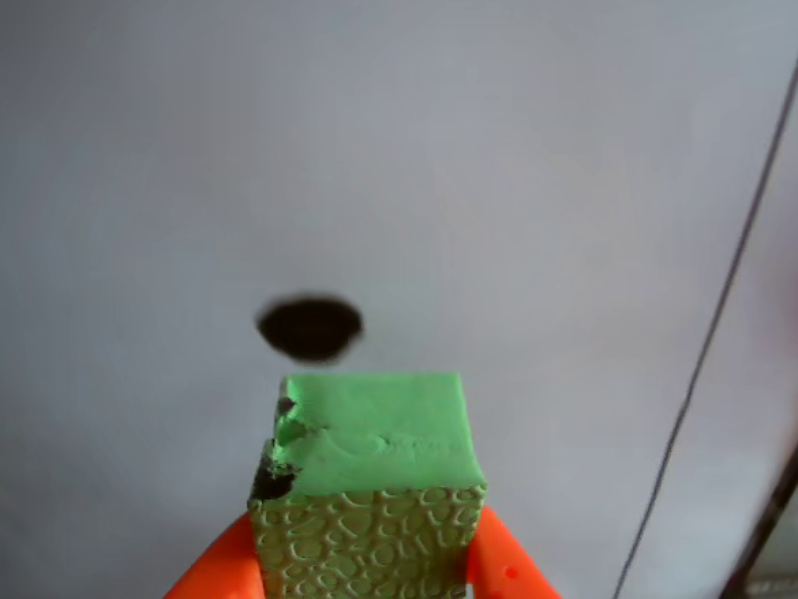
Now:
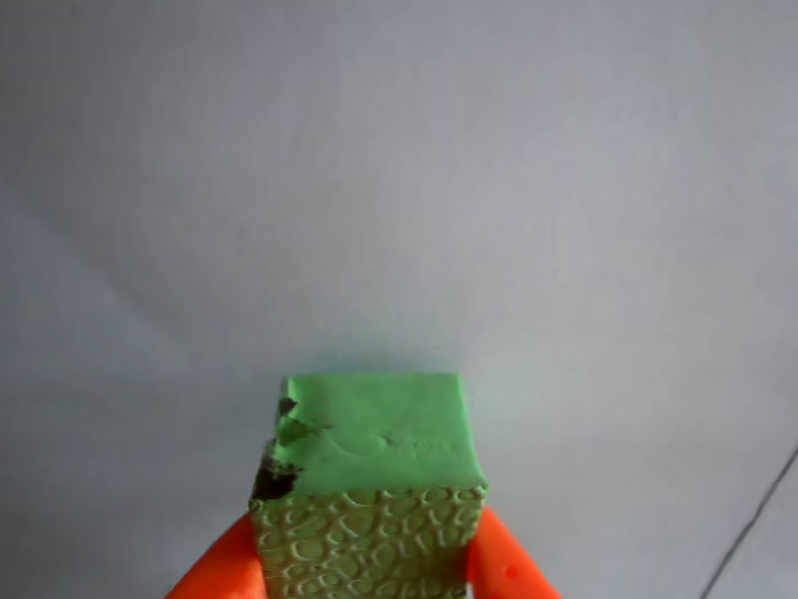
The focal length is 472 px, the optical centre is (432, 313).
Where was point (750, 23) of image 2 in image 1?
out of view
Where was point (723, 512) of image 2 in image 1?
[657, 398]
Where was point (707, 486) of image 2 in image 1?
[634, 372]
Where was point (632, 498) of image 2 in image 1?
[566, 391]
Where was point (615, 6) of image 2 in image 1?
out of view
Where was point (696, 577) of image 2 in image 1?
[647, 468]
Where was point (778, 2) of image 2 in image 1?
out of view
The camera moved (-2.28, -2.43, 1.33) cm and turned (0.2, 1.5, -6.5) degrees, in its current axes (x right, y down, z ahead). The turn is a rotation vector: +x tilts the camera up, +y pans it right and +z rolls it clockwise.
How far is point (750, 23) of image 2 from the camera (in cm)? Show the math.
Match in image 1: out of view, so can't triangulate
Estimated depth ≈ 8.7 cm
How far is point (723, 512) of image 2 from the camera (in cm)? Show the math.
Match in image 1: (657, 398)
Lens distortion: small
Without the rotation = (657, 398) rotated by (-0.2, -1.5, 6.5) degrees = (631, 423)
Parallax in x = 631 - 723 = -92 px
Pixels from centre = 631 - 432 = 199 px
Depth = (focal length * move right - pixels from centre * move ahead) / parallax = (472 * (-2.28) - 199 * 1.33) / (-92) = (-1076.16 - 264.67) / (-92) = -1340.83 / (-92) = 14.6 cm
